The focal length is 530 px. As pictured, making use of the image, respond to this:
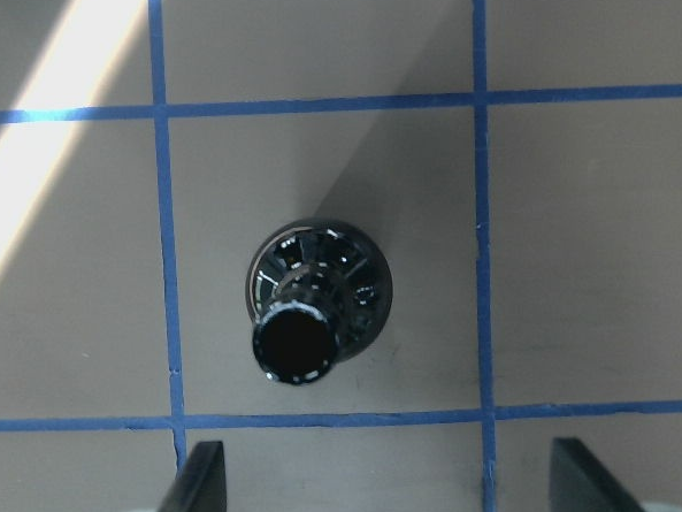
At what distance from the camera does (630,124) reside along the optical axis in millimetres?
396

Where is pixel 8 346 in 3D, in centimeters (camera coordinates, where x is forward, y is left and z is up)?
(41.8, 26.1, -7.1)

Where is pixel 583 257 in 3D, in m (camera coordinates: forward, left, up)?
(0.404, -0.185, -0.001)

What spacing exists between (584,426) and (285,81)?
35.1 centimetres

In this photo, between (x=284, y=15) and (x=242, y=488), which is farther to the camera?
(x=242, y=488)

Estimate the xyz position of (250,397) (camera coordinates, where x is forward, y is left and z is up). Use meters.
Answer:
(0.417, 0.071, -0.111)

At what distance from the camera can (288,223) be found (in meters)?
0.407

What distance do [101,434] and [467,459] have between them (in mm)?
289

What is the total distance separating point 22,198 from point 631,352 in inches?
19.06

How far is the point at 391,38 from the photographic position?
1.297 ft

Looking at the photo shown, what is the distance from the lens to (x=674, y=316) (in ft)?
1.330

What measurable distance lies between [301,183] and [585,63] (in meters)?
0.229

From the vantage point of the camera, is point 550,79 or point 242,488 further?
point 242,488

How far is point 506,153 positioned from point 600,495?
0.319m

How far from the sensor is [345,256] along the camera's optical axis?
9.96 inches

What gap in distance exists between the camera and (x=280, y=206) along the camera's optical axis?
0.406m

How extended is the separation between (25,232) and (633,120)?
1.540ft

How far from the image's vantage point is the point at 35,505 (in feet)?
1.399

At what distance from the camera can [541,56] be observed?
39.4cm

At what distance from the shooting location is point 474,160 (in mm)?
400
